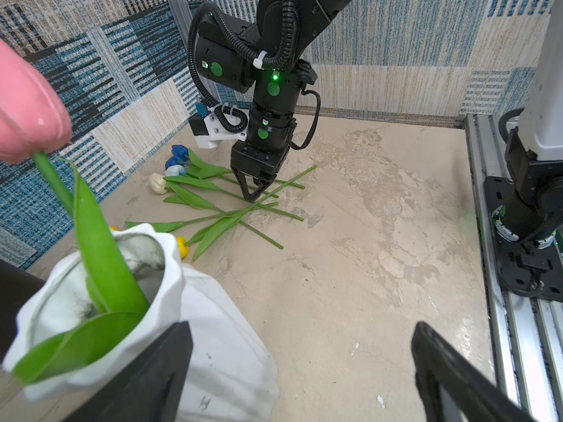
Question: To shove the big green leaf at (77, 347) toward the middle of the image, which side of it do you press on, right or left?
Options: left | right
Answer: left

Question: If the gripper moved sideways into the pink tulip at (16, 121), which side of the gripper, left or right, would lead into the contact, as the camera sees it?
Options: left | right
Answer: left

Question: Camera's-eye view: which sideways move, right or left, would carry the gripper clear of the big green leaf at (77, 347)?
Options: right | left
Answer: right

